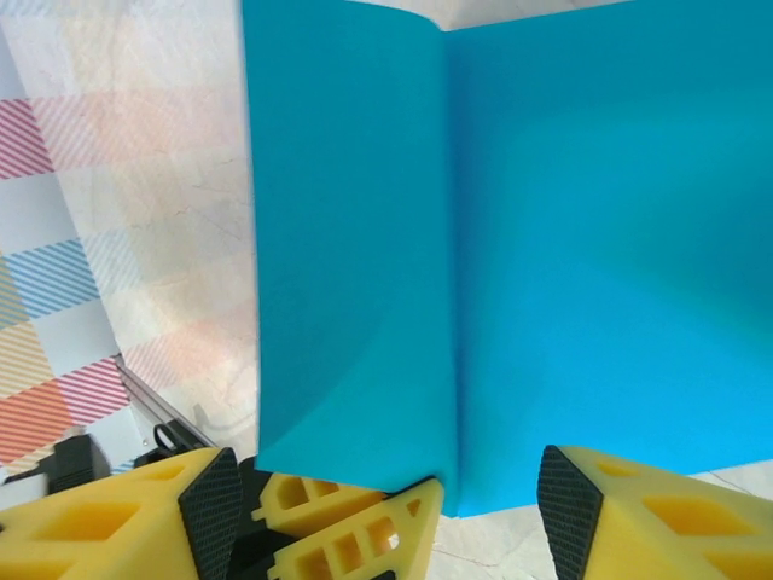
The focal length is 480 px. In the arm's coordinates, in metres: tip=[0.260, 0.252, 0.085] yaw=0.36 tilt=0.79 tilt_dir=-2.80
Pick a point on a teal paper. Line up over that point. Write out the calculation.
Teal paper: pixel (516, 214)
Where the gripper would land: (561, 334)
Error right in the image ≈ -0.018 m
Error up in the image ≈ 0.034 m
Image right, in the arm's axes = (cos(yaw), sin(yaw)) = (cos(0.36), sin(0.36)) = (0.936, 0.352)
Image up, in the arm's axes = (-sin(yaw), cos(yaw)) = (-0.352, 0.936)
Move = error right × image right + error up × image up = -0.018 × (0.936, 0.352) + 0.034 × (-0.352, 0.936) = (-0.029, 0.025) m
Goal = tip + move = (0.260, 0.252) + (-0.029, 0.025) = (0.231, 0.277) m
Distance to move = √((-0.029)² + 0.025²) = 0.038 m
Already lined up (within 0.02 m)? 0.038 ≥ 0.02, so no
